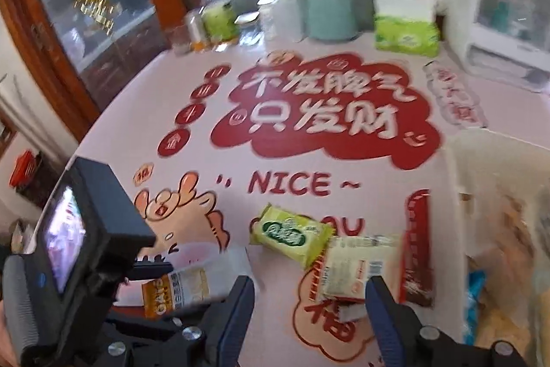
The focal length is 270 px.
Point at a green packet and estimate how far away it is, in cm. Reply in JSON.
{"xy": [299, 238], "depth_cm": 23.8}
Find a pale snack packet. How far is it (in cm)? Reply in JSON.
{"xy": [205, 282], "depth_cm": 21.6}
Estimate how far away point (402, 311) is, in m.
0.092
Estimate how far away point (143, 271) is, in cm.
20.8
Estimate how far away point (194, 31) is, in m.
0.483
